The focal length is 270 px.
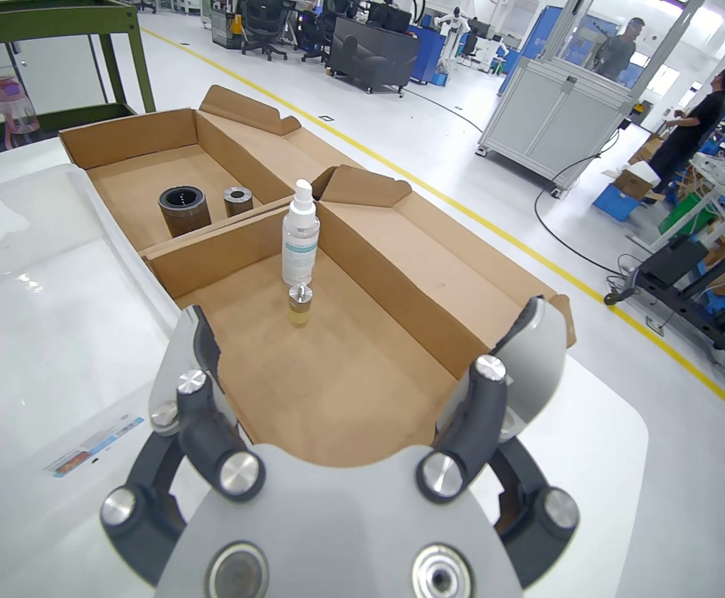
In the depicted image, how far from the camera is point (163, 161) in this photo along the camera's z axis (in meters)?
0.469

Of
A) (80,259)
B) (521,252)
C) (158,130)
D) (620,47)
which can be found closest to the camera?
(80,259)

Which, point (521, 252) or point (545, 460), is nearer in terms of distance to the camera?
point (545, 460)

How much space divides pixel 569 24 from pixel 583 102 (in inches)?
23.94

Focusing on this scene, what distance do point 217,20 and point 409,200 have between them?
4.915 meters

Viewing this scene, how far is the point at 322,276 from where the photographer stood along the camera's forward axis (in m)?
0.378

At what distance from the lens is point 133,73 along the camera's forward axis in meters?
2.240

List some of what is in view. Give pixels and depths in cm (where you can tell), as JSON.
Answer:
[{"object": "white spray bottle", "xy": [301, 237], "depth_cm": 29.0}, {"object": "clear plastic bin", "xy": [58, 273]}, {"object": "large dark cylinder", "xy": [181, 210], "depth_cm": 30.7}]

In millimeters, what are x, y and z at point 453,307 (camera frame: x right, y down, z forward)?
(113, 22, 305)

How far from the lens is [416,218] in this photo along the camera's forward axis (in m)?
0.519

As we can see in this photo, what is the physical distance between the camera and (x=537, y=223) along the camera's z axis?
2.004m

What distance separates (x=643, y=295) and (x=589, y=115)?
1457mm

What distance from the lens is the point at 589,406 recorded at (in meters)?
0.336

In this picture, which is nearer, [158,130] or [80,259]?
[80,259]

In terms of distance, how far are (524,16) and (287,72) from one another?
6298mm

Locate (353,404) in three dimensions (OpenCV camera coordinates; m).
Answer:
(0.000, 0.120, 0.279)

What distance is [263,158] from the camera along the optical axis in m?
0.421

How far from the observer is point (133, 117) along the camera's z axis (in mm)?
423
